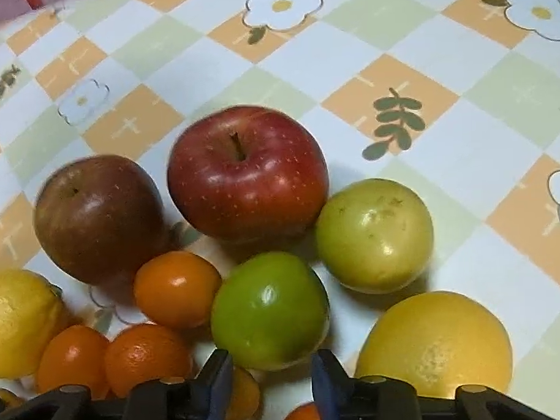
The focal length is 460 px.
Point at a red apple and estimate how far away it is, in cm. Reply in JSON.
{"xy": [245, 173], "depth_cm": 17.6}
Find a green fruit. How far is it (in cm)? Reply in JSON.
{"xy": [375, 234], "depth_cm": 17.0}
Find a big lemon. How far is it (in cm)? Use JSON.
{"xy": [11, 314], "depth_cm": 18.9}
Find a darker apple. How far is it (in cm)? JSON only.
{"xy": [99, 223], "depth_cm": 18.8}
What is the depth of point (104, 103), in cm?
29.4
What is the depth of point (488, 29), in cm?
24.3
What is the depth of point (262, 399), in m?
0.194
